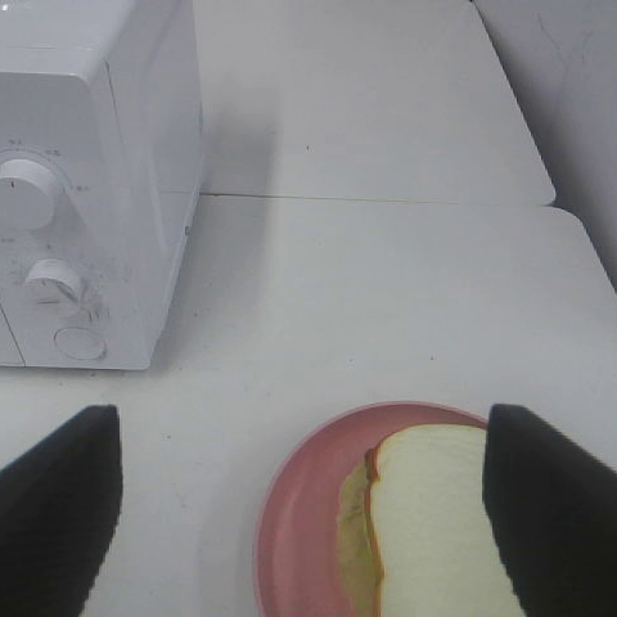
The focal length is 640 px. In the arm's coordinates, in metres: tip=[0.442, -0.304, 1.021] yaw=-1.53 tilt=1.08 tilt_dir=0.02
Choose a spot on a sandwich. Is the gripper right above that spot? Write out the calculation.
Sandwich: at (433, 521)
Spot straight below the gripper: below the picture
Offset right in the picture ≈ 0.087 m
Offset up in the picture ≈ 0.084 m
Picture right, in the arm's axes = (cos(yaw), sin(yaw)) = (cos(-1.53), sin(-1.53)) = (0.041, -0.999)
Picture up, in the arm's axes = (-sin(yaw), cos(yaw)) = (0.999, 0.041)
Move = offset right × picture right + offset up × picture up = 0.087 × (0.041, -0.999) + 0.084 × (0.999, 0.041) = (0.087, -0.083) m
New position = tip + move = (0.442, -0.304) + (0.087, -0.083) = (0.529, -0.387) m
Distance to move = √(0.087² + (-0.083)²) = 0.120 m
Lined up (within 0.02 m)? 0.120 ≥ 0.02, so no
